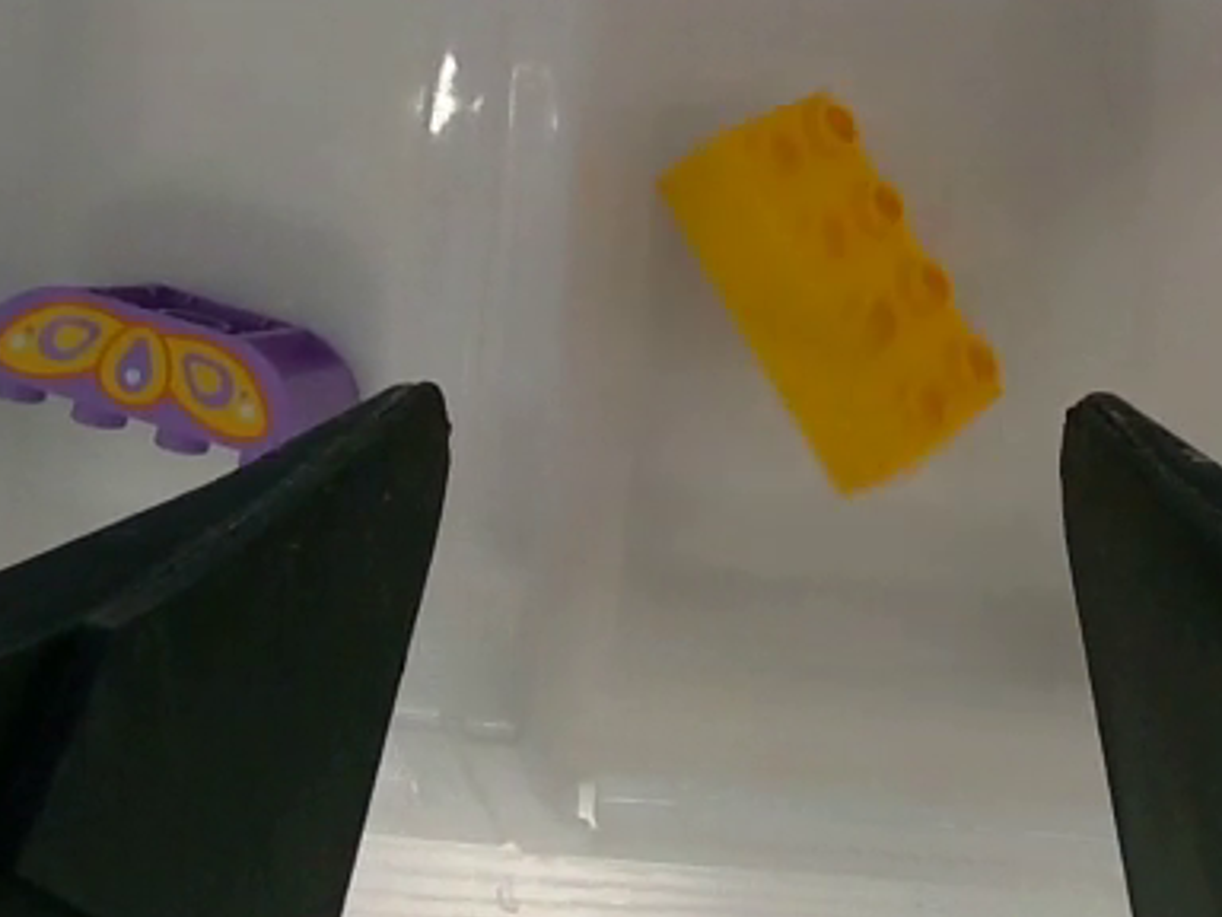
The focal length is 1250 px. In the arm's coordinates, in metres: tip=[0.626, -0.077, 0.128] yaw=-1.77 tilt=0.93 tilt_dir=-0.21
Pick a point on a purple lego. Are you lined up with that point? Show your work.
Purple lego: pixel (160, 355)
Spot straight below the gripper: (753, 387)
Error right in the image ≈ -0.105 m
Error up in the image ≈ 0.005 m
Image right, in the arm's axes = (cos(yaw), sin(yaw)) = (cos(-1.77), sin(-1.77)) = (-0.198, -0.980)
Image up, in the arm's axes = (-sin(yaw), cos(yaw)) = (0.980, -0.198)
Move = error right * image right + error up * image up = -0.105 * (-0.198, -0.980) + 0.005 * (0.980, -0.198) = (0.026, 0.102) m
New position = tip + move = (0.626, -0.077) + (0.026, 0.102) = (0.652, 0.025) m
Length of the move = sqrt(0.026^2 + 0.102^2) = 0.105 m
Lined up (within 0.02 m)? 0.105 >= 0.02, so no
